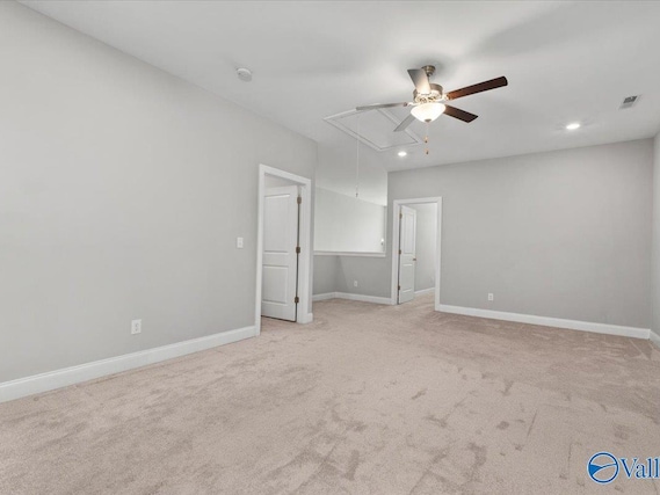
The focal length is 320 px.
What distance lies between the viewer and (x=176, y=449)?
5.72ft

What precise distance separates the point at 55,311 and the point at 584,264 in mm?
6234

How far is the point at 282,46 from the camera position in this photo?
2.64 metres

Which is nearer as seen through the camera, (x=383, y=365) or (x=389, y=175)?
(x=383, y=365)

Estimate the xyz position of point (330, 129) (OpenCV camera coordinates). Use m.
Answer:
(0.01, -1.59, 4.34)

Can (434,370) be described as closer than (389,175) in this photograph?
Yes

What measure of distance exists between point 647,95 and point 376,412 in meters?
4.04

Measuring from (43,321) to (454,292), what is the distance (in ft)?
18.1

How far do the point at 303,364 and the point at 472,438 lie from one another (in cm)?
161

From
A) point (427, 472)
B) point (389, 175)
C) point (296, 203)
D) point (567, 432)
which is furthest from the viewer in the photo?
point (389, 175)

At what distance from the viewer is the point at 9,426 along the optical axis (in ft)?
6.34

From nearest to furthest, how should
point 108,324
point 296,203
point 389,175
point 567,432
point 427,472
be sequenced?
point 427,472
point 567,432
point 108,324
point 296,203
point 389,175

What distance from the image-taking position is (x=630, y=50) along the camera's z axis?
8.20 ft

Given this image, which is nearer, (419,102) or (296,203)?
(419,102)

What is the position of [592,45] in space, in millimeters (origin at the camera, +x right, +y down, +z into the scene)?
(2039, -1568, 2467)

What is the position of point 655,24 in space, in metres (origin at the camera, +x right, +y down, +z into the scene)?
(2.29, -1.57, 2.22)

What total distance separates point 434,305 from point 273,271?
3276 mm

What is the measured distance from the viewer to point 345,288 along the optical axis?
7303 millimetres

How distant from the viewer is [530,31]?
92.4 inches

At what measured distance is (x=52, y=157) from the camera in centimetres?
242

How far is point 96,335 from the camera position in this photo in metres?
2.66

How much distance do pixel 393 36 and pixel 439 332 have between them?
354cm

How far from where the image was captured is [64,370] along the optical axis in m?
2.48
